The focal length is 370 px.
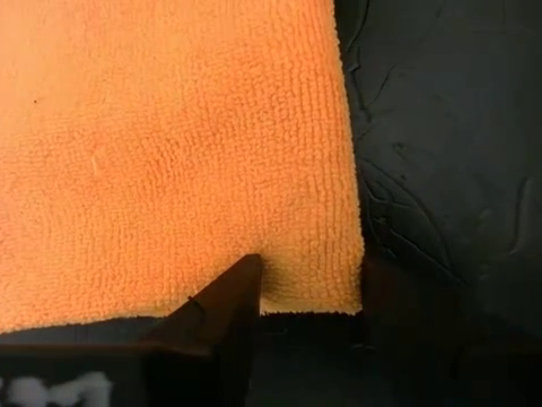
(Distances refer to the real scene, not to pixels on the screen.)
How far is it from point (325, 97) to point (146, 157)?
0.204ft

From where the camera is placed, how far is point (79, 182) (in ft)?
0.425

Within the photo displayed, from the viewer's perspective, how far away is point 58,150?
0.129m

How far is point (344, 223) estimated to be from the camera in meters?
0.109

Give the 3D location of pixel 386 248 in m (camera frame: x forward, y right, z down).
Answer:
(0.115, 0.037, 0.014)

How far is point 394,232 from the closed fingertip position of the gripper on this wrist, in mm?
30

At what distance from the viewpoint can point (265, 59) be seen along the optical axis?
11.4 cm

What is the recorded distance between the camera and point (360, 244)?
0.357ft

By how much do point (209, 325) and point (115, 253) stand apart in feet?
0.256

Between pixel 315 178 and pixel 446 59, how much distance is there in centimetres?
5.6

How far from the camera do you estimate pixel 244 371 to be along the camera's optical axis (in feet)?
0.265

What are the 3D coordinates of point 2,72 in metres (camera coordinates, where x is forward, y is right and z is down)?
(0.138, -0.101, -0.049)

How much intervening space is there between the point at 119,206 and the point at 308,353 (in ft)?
0.267

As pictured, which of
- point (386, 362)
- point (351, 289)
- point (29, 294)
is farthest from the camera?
point (29, 294)

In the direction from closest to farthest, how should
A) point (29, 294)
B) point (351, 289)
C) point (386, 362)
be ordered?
point (386, 362) < point (351, 289) < point (29, 294)

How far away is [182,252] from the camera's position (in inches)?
4.76

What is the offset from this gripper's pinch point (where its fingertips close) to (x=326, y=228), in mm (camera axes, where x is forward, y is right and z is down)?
(0, 5, -12)

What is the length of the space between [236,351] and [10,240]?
0.115m

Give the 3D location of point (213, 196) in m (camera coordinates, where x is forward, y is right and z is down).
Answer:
(0.119, -0.019, -0.002)

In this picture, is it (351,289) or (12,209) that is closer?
(351,289)

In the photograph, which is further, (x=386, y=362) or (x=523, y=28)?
(x=523, y=28)

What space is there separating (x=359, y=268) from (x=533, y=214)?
0.054m

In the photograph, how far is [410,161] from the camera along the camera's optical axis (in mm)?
114

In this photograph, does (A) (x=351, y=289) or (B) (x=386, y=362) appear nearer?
(B) (x=386, y=362)

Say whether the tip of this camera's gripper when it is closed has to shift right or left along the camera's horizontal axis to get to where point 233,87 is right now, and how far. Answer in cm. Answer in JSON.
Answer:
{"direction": "left", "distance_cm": 2.3}

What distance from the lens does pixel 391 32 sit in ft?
0.383

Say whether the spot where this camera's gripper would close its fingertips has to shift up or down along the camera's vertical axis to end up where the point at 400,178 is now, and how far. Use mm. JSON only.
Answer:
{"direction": "up", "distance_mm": 27}
